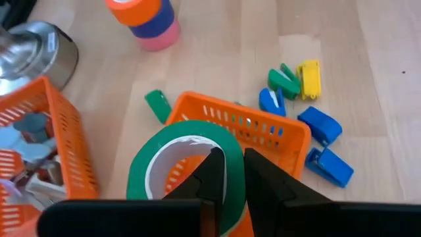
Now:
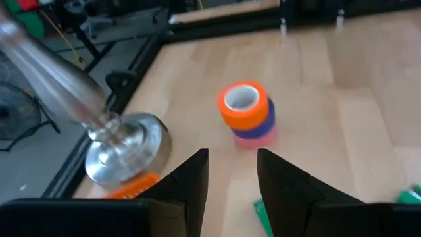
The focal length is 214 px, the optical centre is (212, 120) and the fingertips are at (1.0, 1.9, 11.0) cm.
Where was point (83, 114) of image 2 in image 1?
out of view
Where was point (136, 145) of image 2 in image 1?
[30, 54]
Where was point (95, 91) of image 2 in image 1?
out of view
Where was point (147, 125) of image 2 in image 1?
[42, 34]
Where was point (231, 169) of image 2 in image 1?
[135, 72]
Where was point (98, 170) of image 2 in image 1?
out of view
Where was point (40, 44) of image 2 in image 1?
out of view
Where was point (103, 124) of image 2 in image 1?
out of view
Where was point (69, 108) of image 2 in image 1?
out of view
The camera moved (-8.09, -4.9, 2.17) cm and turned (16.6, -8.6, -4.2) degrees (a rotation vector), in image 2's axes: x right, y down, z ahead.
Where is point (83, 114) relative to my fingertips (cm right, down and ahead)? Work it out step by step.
Match in image 1: out of view, so can't triangulate
Depth ≈ 23.7 cm
Right of the camera = (x − centre x) × depth / focal length = (83 − 212) × 23.7 / 214 = -14.3 cm
Down from the camera = (y − centre y) × depth / focal length = (114 − 120) × 23.7 / 214 = -0.7 cm
Offset = (right, down, depth) − fingertips = (-14.3, -0.7, 23.7) − (1.0, 1.9, 11.0) = (-15.3, -2.6, 12.7) cm
Between the fingers? no
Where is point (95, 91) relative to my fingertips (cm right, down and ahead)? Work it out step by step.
Match in image 1: out of view, so can't triangulate
Depth ≈ 24.2 cm
Right of the camera ≈ -13.4 cm
Down from the camera ≈ -3.4 cm
Offset = (right, down, depth) − fingertips = (-13.4, -3.4, 24.2) − (1.0, 1.9, 11.0) = (-14.4, -5.3, 13.2) cm
Between the fingers? no
